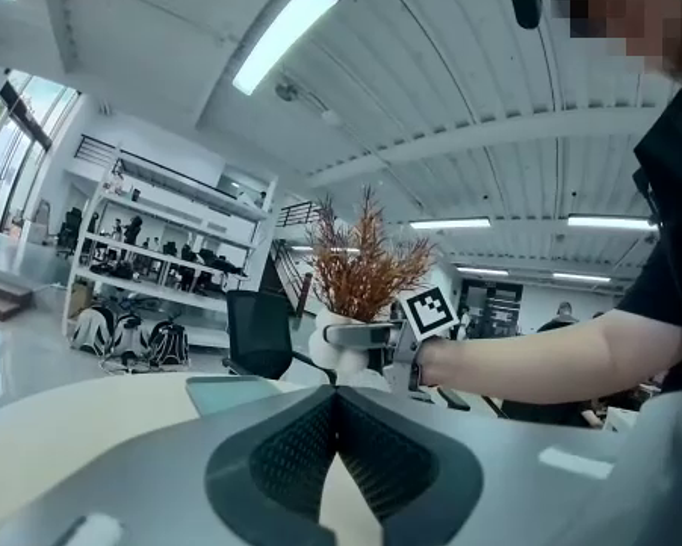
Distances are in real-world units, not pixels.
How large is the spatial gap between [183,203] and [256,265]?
18.933 feet

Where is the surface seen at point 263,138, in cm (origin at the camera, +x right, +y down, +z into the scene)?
(-104.8, -185.5, 276.9)

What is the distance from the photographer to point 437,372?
305mm

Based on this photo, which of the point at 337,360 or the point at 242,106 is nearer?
the point at 337,360

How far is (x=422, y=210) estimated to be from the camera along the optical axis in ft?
12.606

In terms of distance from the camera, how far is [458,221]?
2946 mm

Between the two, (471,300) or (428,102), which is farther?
(471,300)

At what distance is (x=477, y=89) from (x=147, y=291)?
3.579 m

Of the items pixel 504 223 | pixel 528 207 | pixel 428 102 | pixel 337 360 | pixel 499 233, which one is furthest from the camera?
pixel 499 233

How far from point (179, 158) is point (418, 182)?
294.06 inches

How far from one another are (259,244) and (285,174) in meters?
1.192

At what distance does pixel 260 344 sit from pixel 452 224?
296.5 centimetres

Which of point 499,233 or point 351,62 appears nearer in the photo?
point 351,62

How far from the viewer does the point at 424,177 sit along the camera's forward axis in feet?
9.527

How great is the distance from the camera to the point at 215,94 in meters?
1.985

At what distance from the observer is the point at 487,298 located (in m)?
4.707

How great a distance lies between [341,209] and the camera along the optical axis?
14.515ft

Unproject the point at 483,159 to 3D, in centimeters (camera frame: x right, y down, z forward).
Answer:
(158.7, -125.7, 216.4)

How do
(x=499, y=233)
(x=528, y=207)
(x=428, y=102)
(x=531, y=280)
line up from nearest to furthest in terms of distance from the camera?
(x=428, y=102)
(x=528, y=207)
(x=499, y=233)
(x=531, y=280)

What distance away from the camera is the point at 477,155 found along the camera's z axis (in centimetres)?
213.2

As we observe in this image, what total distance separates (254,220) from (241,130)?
4.167 feet

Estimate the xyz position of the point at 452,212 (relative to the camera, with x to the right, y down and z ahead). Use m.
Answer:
(1.880, -1.013, 3.563)

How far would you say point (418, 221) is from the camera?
134.42 inches
